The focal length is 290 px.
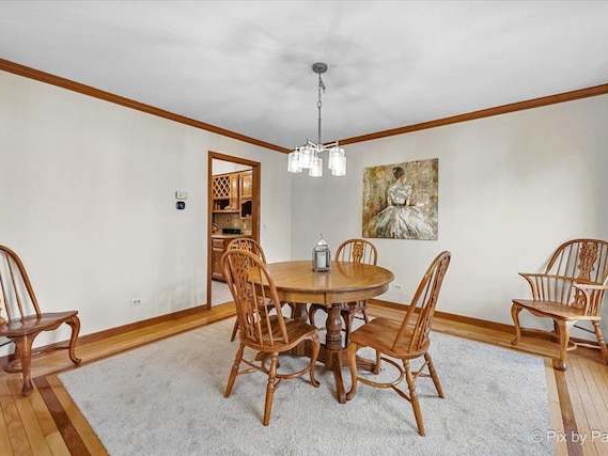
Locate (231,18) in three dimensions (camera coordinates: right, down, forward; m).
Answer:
(-0.45, -1.30, 1.84)

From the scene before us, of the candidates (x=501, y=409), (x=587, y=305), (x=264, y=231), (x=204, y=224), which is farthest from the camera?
(x=264, y=231)

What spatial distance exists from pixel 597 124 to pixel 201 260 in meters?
4.39

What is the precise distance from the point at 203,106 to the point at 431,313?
297 centimetres

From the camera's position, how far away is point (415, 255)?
12.3 feet

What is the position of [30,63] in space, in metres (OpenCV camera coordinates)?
(-2.16, -1.30, 2.40)

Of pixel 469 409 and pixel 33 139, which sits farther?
pixel 33 139

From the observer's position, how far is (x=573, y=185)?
8.87 feet

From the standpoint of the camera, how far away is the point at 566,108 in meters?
2.73

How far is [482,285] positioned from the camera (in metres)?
3.23

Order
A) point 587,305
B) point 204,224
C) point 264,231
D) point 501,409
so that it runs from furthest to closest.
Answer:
point 264,231 → point 204,224 → point 587,305 → point 501,409

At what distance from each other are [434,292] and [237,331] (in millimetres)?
2107

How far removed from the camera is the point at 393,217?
3886mm

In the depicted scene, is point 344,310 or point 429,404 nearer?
point 429,404

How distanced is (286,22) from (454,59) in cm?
130

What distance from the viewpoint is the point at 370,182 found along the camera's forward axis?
4.13 m

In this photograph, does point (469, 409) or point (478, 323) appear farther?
point (478, 323)

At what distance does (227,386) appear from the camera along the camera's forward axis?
202 centimetres

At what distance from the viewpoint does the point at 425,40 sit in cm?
198

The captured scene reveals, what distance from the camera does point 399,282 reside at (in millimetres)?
3894

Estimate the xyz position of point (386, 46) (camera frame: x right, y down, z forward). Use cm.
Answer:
(58, -128, 206)

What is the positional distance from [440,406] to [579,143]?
272 centimetres

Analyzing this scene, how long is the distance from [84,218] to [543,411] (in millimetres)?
3831
